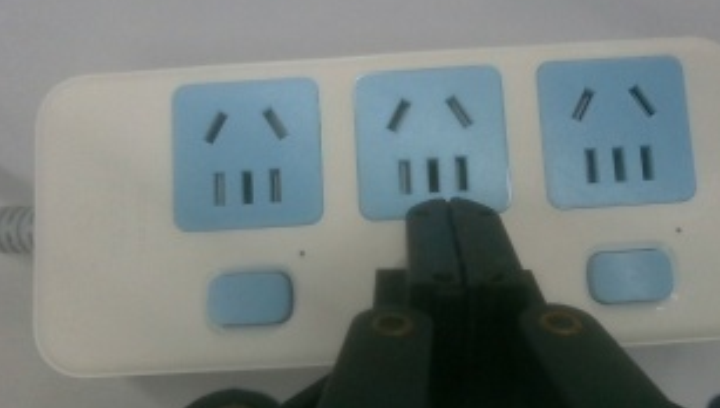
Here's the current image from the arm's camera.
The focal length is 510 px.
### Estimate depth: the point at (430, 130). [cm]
11.5 cm

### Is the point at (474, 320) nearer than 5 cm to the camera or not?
nope

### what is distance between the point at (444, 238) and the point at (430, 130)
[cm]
3.8 cm

